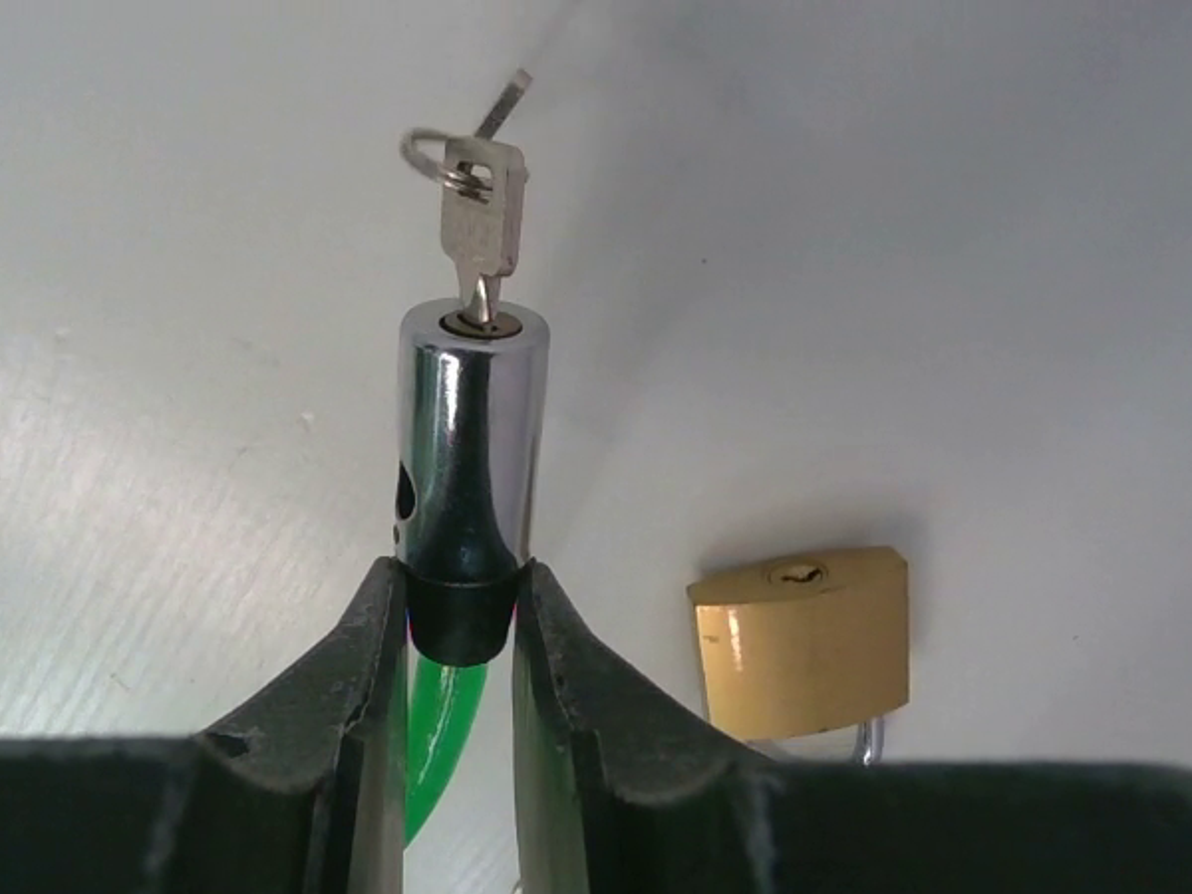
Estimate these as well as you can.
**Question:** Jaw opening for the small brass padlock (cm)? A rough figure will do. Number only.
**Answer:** 5

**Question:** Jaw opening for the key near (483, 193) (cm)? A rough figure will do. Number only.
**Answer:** 1

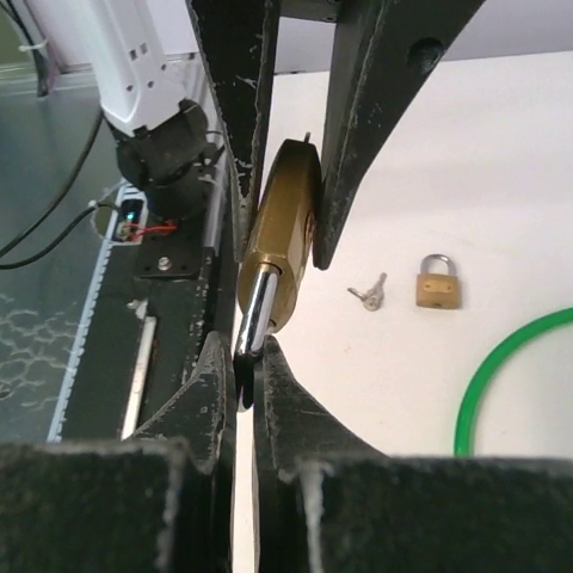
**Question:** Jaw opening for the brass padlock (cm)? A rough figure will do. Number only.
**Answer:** 4

